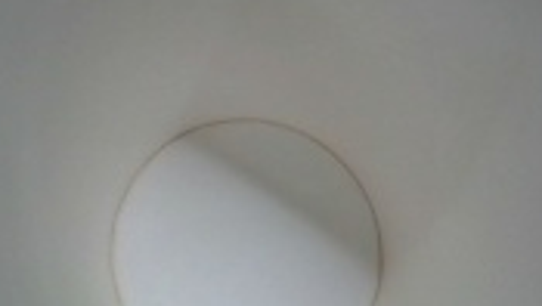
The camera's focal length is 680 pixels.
Q: Quick one: the single paper cup at (249,261) nearer the lens than the point at (131,91)?
[1] Yes
[2] No
A: 2
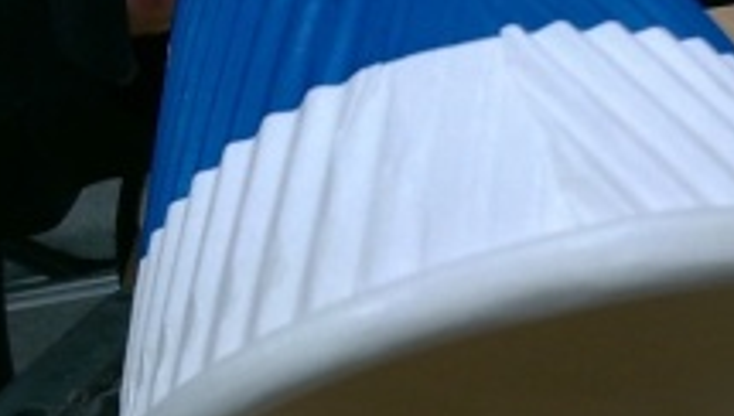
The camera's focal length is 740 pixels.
Q: Quick one: the cup at (476,165) nearer the lens than the point at (56,267)?
[1] Yes
[2] No
A: 1
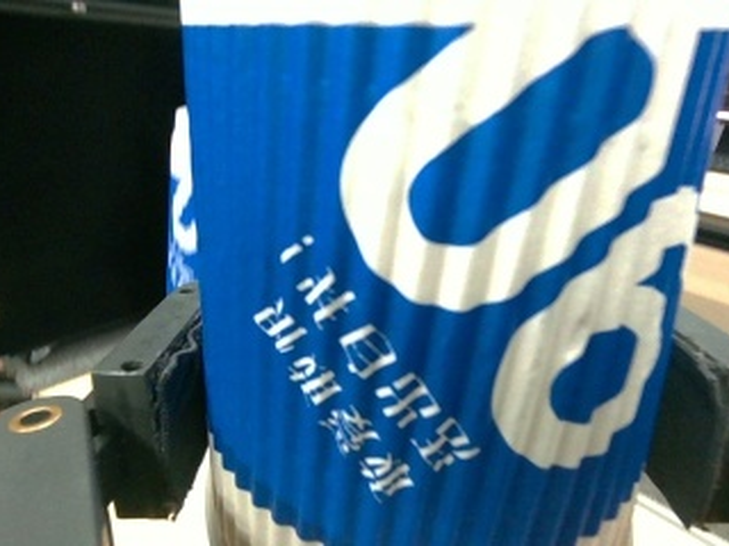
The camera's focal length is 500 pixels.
Q: Quick one: the cup at (454,274) nearer the lens than the point at (53,333)?
[1] No
[2] Yes
A: 2
